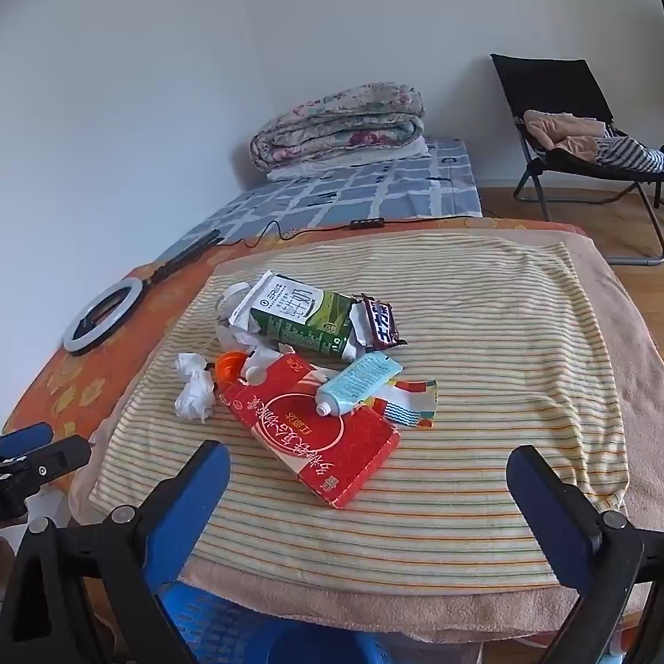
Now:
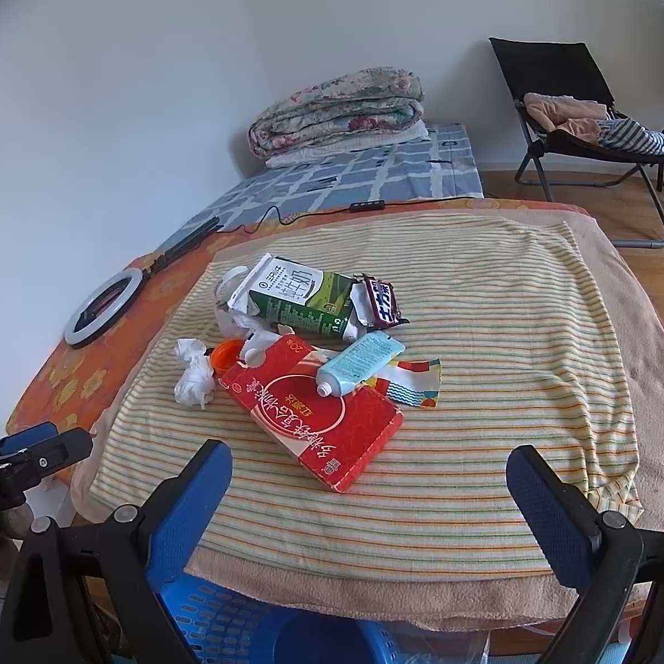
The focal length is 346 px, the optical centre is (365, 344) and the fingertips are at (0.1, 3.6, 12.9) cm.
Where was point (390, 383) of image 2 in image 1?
[387, 403]
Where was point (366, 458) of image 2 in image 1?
[364, 476]
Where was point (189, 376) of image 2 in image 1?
[190, 390]
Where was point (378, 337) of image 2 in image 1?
[376, 357]
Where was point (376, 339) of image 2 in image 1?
[375, 359]
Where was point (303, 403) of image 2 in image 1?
[303, 422]
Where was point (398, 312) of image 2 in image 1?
[396, 332]
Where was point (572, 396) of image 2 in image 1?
[564, 417]
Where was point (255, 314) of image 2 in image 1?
[255, 332]
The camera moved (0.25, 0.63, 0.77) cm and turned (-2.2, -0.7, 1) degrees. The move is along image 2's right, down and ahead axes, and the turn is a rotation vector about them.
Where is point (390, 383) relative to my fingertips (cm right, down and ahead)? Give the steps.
Same point in image 1: (387, 403)
Lens distortion: small
Corrected for the turn = (387, 403) rotated by (2.2, 0.7, -1) degrees = (392, 389)
Parallax in y = 389 - 383 = 6 px, too small to triangulate
Depth by eye: about 28.9 cm
Right of the camera = (x - centre x) * depth / focal length = (390 - 365) * 28.9 / 346 = 2.1 cm
Down from the camera = (y - centre y) * depth / focal length = (383 - 344) * 28.9 / 346 = 3.3 cm
Offset = (right, down, depth) - fingertips = (2.1, 3.3, 28.9) - (0.1, 3.6, 12.9) = (2.0, -0.3, 16.0) cm
Would the fingertips close on that exact spot? no
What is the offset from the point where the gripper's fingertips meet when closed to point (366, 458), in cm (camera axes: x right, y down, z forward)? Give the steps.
Same point in image 1: (364, 476)
Lens distortion: small
Corrected for the turn = (364, 476) rotated by (2.2, 0.7, -1) degrees = (370, 461)
Parallax in x = 370 - 366 = 4 px, too small to triangulate
Depth by eye: about 24.1 cm
Right of the camera: about 0.1 cm
Down from the camera: about 8.3 cm
Offset = (right, down, depth) - fingertips = (0.1, 8.3, 24.1) - (0.1, 3.6, 12.9) = (0.0, 4.7, 11.2) cm
Would the fingertips close on that exact spot? no
